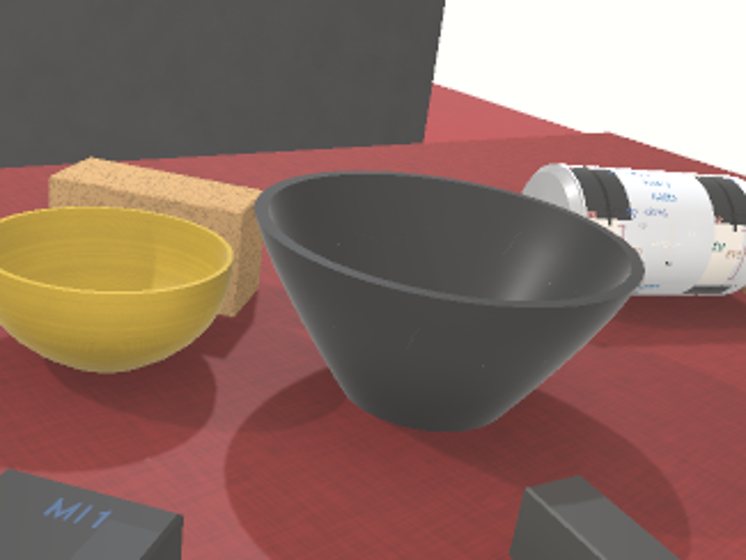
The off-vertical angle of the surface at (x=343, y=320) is 28 deg.
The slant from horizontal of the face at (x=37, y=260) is 69 deg.
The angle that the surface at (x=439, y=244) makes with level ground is 61 deg.
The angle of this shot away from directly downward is 69 deg.
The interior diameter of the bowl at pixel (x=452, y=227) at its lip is 5.2 inches.
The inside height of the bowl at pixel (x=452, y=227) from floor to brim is 2.4 inches.
